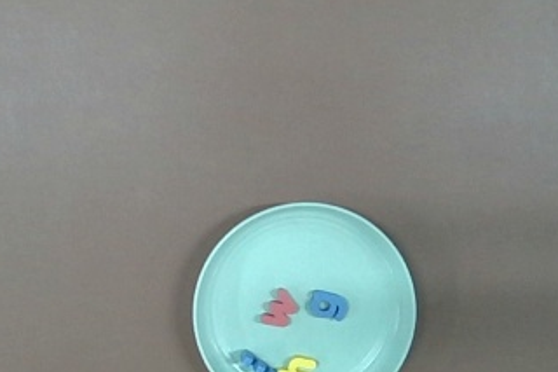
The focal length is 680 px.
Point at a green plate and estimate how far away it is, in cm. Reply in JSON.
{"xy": [306, 247], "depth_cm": 61.7}
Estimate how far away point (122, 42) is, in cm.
60.8
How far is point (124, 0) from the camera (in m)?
0.605
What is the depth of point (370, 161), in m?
0.618
